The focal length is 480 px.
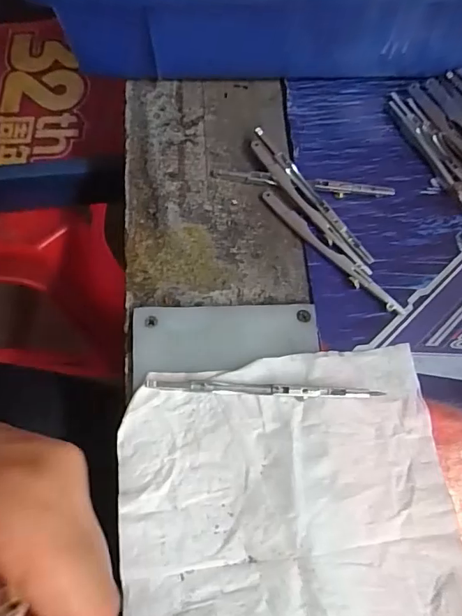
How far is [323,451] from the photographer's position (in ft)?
0.719

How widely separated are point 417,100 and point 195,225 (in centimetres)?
16.4

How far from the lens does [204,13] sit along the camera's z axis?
252mm

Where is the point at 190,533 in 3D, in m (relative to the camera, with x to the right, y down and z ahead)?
(-0.017, 0.098, 0.206)

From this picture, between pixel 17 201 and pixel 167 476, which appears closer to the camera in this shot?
pixel 167 476

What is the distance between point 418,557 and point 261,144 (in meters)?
0.227

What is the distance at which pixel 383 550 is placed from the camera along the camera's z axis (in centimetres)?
20.9

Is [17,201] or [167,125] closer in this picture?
[167,125]

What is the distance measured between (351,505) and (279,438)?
42 millimetres

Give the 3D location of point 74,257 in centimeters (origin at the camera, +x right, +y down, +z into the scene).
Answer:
(-18.6, -6.0, 56.6)

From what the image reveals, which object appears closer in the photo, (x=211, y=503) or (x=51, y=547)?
(x=51, y=547)

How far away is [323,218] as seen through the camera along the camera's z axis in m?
0.266

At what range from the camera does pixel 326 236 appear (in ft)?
0.866

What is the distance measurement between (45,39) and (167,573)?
1.947ft

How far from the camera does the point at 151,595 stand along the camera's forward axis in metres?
0.197

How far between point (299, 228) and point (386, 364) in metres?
0.089

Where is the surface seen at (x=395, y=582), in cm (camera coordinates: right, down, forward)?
(7.1, 11.8, 20.5)

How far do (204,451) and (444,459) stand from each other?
0.374 feet

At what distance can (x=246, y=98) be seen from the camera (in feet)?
1.013

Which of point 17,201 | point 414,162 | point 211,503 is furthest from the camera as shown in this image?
point 17,201

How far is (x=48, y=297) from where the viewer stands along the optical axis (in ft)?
1.930

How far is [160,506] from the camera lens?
0.210 meters

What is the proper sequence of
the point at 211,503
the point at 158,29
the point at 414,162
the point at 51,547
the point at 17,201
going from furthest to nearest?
the point at 17,201 > the point at 414,162 > the point at 158,29 > the point at 211,503 > the point at 51,547
